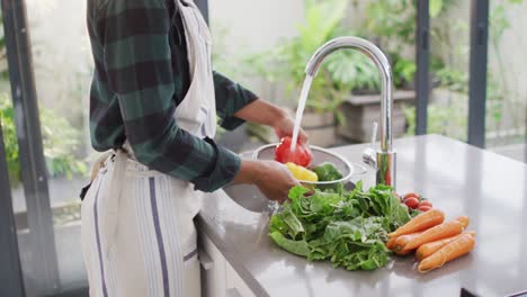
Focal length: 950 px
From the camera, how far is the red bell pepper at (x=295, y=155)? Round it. 2.50 meters.
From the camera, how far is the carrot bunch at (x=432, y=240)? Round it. 2.07 meters.
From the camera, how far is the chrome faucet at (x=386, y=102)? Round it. 2.26 meters.
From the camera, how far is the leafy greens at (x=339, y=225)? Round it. 2.06 meters.
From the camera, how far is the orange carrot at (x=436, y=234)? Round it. 2.08 meters.
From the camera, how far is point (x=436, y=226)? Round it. 2.10 meters.
